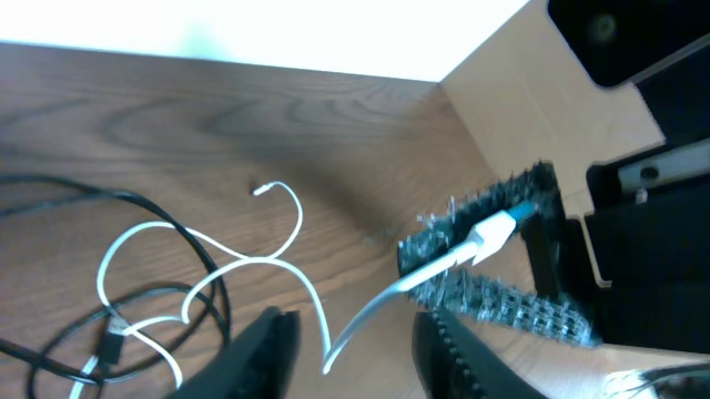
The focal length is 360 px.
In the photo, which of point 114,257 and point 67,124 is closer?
point 114,257

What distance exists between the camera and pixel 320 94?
602 millimetres

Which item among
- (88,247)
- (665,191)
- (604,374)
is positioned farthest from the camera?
(604,374)

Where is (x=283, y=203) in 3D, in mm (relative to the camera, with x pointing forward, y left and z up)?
(449, 92, -4)

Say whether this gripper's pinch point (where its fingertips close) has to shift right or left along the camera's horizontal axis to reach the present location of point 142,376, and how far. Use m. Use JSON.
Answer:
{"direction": "left", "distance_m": 0.169}

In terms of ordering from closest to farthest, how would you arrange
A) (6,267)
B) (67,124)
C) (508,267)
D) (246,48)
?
1. (6,267)
2. (67,124)
3. (246,48)
4. (508,267)

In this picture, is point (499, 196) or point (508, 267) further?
point (508, 267)

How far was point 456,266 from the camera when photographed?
0.381 ft

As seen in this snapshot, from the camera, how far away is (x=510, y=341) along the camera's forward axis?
2.017 feet

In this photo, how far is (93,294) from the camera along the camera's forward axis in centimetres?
28.6

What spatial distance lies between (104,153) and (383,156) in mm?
410

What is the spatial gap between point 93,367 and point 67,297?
57 millimetres

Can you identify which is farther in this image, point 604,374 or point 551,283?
point 604,374

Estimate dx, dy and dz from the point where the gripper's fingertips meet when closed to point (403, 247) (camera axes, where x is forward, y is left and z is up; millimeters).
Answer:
(9, -14, 20)

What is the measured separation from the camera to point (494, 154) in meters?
0.890

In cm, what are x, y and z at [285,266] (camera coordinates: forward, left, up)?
(40.8, 8.1, -7.6)

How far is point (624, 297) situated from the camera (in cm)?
11.7

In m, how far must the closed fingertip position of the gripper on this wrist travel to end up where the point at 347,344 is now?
0.344

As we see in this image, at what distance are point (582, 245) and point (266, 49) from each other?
503 mm

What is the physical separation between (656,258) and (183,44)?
495 mm

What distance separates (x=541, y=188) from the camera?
0.424ft

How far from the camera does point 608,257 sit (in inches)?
5.16

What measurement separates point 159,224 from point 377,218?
301 millimetres

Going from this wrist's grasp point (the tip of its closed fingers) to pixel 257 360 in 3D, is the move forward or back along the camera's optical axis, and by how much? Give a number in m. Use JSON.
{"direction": "back", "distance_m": 0.022}

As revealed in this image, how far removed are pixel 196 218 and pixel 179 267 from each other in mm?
55

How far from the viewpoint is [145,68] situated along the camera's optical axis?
41.5 centimetres

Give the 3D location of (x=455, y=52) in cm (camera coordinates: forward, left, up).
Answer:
(84.1, -22.9, 34.5)
